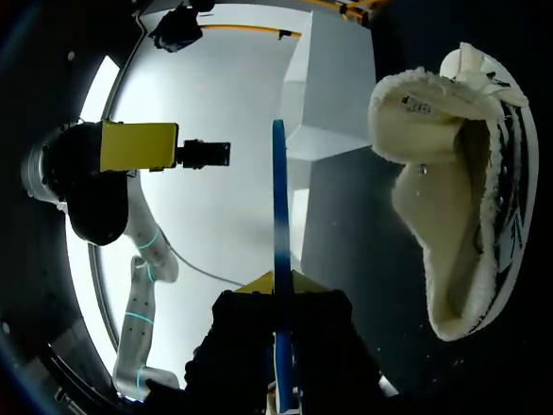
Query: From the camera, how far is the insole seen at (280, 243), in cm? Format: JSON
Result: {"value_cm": 9.6}
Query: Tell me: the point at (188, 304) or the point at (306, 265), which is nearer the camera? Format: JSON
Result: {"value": "point at (306, 265)"}
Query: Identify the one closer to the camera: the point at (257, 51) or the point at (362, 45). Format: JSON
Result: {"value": "point at (362, 45)"}
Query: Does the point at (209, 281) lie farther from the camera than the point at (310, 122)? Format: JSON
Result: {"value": true}
